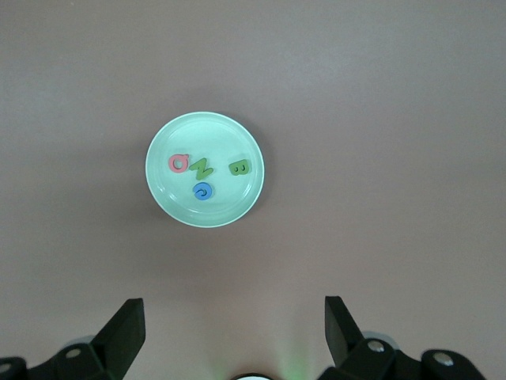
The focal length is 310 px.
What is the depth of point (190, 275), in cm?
59.4
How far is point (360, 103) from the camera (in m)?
0.504
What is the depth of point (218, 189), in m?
0.542
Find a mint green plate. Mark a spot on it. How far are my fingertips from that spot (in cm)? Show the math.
Where the fingertips would meet: pixel (234, 302), depth ~ 16.4 cm
Mint green plate: pixel (231, 172), depth ~ 53.0 cm
Forward = object depth - fingertip depth = 53.0 - 16.4 = 36.6 cm
Right of the fingertips ~ -3.0 cm
Down from the fingertips ~ -9.3 cm
Total distance = sqrt(forward**2 + right**2 + down**2) = sqrt(36.6**2 + (-3.0)**2 + (-9.3)**2) = 37.9 cm
